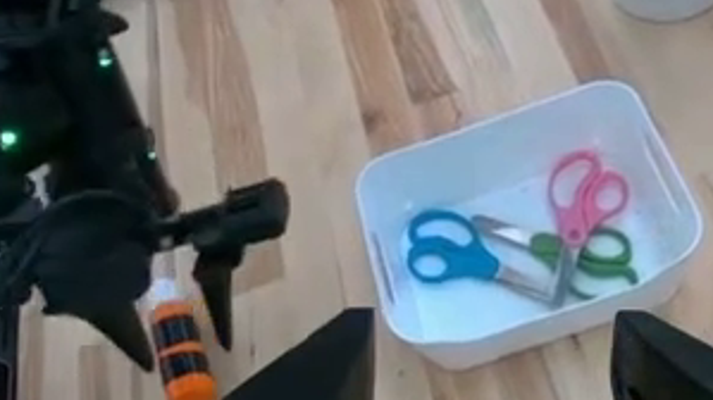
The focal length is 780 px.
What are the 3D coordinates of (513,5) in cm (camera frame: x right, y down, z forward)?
(13.8, -16.9, 66.8)

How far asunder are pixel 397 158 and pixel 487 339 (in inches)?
5.41

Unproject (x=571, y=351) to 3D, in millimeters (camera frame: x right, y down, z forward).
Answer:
(143, 100, 502)

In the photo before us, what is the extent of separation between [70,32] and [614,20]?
1.403ft

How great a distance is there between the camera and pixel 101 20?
17.14 inches

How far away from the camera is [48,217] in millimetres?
413

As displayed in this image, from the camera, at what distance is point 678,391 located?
8.0 centimetres

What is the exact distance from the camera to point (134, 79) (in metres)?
0.767

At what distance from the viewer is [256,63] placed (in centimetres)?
72.9

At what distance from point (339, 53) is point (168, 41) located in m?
0.188

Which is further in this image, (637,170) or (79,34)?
(637,170)

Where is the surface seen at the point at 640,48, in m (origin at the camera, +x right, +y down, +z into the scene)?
(0.228, -0.121, 0.604)

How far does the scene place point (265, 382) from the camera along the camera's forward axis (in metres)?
0.081

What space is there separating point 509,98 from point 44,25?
358mm

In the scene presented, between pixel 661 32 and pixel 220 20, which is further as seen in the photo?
pixel 220 20

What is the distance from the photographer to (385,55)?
2.248ft

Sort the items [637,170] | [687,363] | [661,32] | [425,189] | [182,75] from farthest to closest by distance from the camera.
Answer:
[182,75] > [661,32] > [425,189] > [637,170] > [687,363]

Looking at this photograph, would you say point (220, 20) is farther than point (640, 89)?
Yes

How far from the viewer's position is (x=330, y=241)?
0.605 metres

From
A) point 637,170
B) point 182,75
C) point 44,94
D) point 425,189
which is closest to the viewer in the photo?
point 44,94

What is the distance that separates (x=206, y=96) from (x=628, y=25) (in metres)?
0.378

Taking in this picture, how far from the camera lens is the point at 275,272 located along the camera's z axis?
607 millimetres

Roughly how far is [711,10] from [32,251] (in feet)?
1.709
